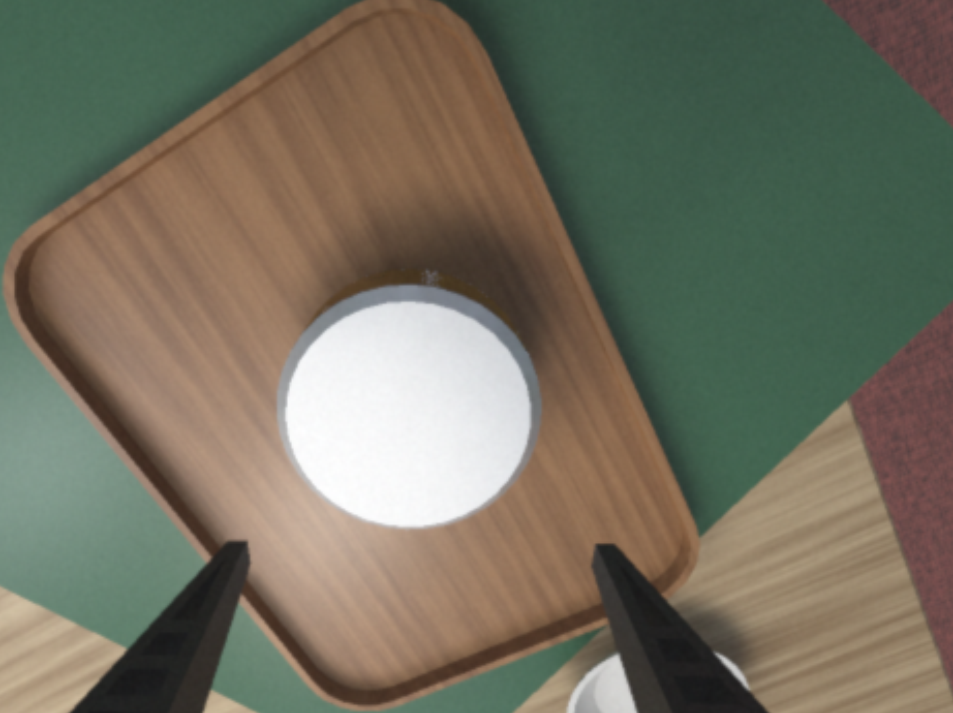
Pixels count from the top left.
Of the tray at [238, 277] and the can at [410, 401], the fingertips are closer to the can.
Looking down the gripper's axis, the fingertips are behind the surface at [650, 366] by 10.2 cm.
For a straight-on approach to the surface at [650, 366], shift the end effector 8.3 cm to the right and 0.5 cm up.
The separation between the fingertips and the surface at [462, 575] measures 12.9 cm.
